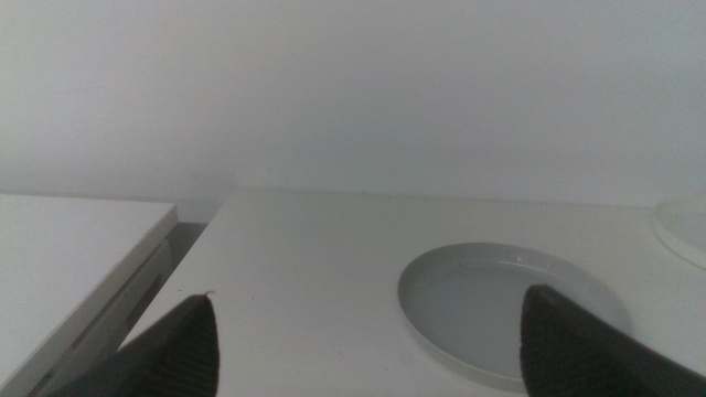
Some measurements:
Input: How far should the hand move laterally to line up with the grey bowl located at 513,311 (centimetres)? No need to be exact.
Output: It's 14 cm right.
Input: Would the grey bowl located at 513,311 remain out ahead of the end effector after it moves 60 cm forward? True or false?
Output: false
